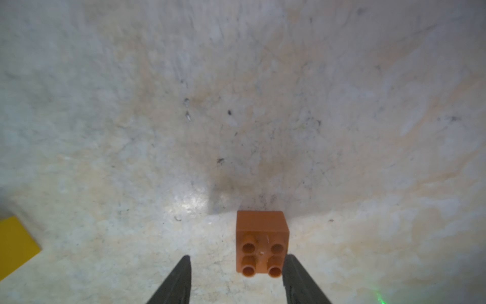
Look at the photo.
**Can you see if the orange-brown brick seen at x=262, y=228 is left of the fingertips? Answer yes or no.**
no

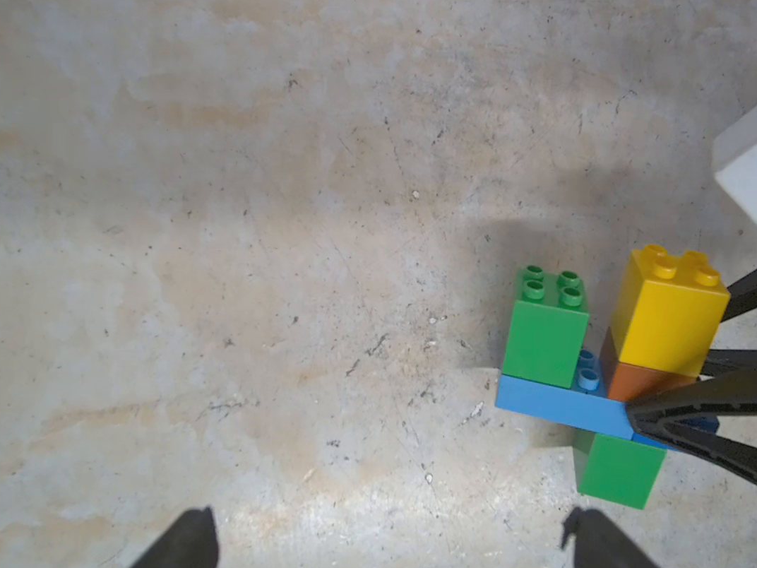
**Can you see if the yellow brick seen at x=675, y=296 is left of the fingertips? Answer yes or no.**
no

